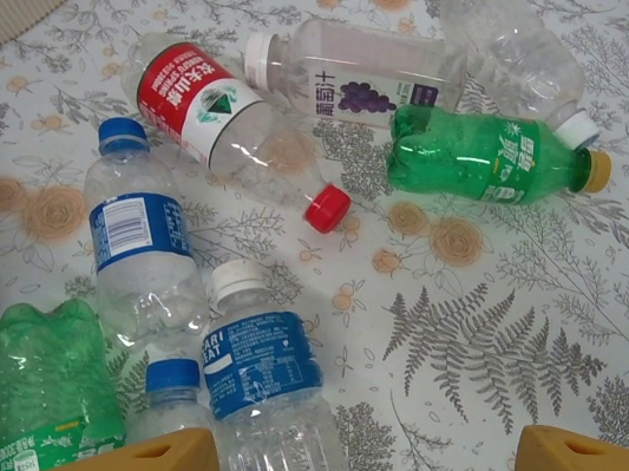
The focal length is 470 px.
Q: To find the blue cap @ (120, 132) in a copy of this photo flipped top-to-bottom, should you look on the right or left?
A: Left.
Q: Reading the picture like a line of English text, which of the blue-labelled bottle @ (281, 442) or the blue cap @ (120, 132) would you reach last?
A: The blue-labelled bottle.
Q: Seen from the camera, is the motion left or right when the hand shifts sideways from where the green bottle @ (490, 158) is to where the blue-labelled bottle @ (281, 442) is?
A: Left.
